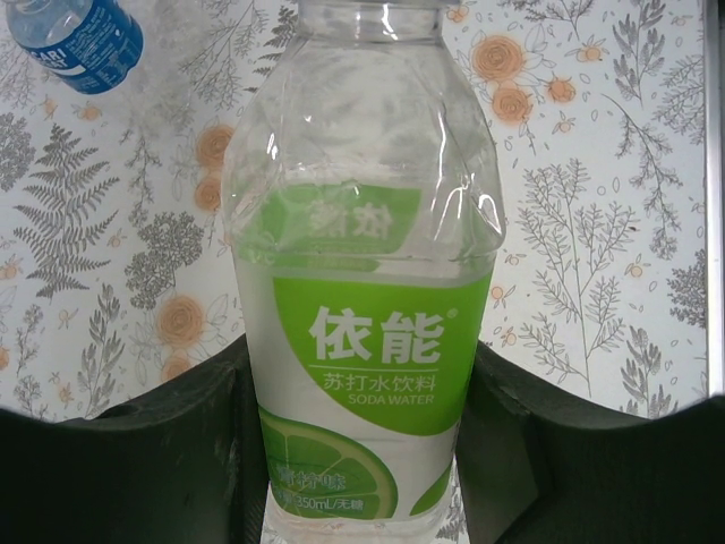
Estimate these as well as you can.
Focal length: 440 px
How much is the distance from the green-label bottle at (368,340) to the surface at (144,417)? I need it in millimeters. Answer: As the crow flies, the green-label bottle at (368,340) to the surface at (144,417) is 41 mm.
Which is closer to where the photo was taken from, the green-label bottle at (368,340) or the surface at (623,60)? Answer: In this photo, of the green-label bottle at (368,340) and the surface at (623,60), the one closer to the camera is the green-label bottle at (368,340).
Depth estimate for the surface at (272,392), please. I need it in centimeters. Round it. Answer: From the viewpoint of this photo, the surface at (272,392) is 10 cm away.
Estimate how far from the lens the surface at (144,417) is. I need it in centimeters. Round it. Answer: The surface at (144,417) is at a depth of 7 cm.
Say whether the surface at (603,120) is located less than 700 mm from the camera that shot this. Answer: yes
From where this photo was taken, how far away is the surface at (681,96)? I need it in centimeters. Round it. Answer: Relative to the camera, the surface at (681,96) sits at a depth of 32 cm.
